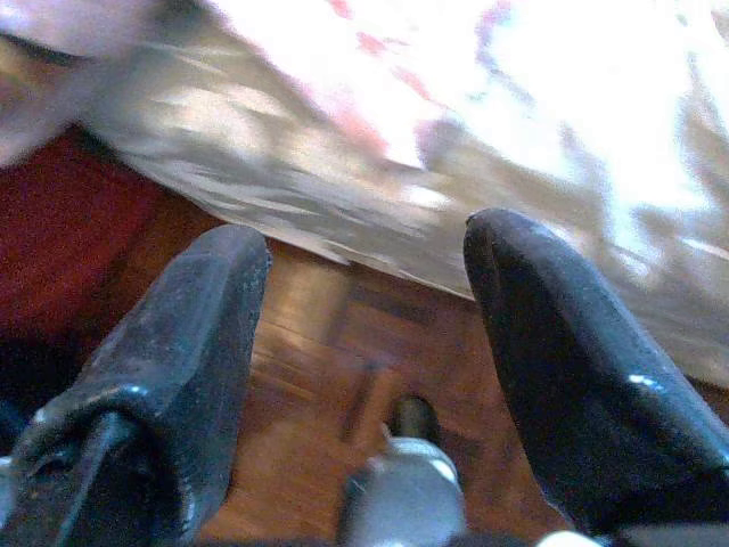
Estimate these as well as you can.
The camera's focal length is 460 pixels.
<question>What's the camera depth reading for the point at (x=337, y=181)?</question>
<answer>About 0.305 metres.</answer>
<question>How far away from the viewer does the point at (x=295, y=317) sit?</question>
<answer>About 0.711 metres.</answer>
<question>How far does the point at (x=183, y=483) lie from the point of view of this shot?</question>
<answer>About 0.061 metres.</answer>
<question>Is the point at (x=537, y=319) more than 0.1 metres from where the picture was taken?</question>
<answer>No.</answer>
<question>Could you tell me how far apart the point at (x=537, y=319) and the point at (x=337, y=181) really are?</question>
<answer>About 0.248 metres.</answer>
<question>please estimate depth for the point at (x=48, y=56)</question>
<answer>About 0.247 metres.</answer>
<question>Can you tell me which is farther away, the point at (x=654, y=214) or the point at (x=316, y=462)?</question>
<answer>The point at (x=316, y=462).</answer>
